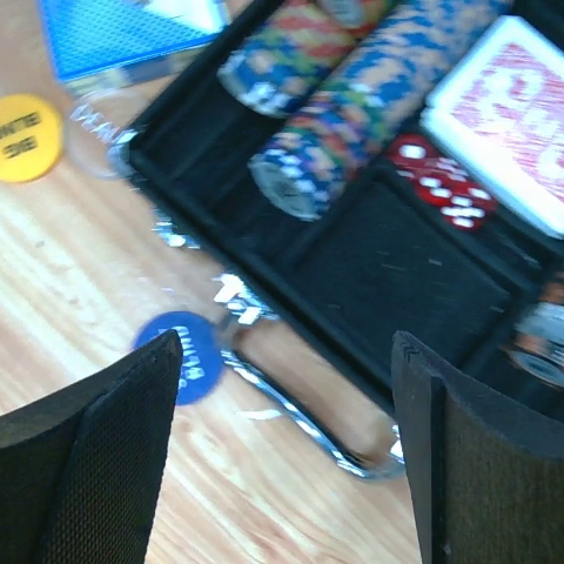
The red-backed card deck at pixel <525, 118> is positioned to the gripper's right.
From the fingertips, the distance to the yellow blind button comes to 215 mm.
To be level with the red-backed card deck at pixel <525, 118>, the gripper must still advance 138 mm.
